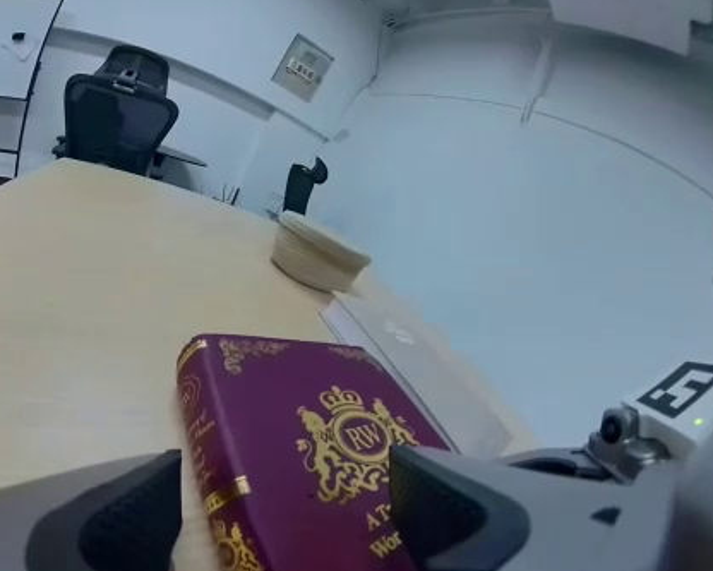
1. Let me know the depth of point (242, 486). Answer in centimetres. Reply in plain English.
The range from the camera to point (242, 486) is 6.9cm.
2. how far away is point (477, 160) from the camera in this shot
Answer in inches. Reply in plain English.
The depth of point (477, 160) is 65.6in.
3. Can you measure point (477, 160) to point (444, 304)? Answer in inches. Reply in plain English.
The distance separating point (477, 160) and point (444, 304) is roughly 38.2in.
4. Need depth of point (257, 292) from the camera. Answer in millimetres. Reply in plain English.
The distance from the camera to point (257, 292) is 307mm.
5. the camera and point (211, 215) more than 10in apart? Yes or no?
Yes.
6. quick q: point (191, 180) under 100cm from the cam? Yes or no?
No.
